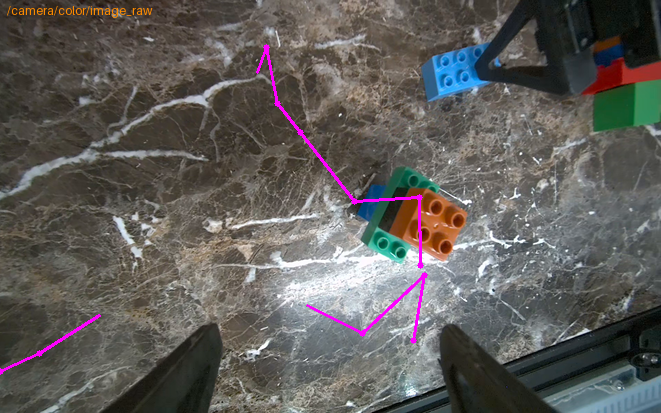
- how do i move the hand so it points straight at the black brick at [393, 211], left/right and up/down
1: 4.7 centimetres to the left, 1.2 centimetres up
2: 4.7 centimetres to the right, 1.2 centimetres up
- 2
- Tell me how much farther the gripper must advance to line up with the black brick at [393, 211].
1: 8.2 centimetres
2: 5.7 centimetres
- 1
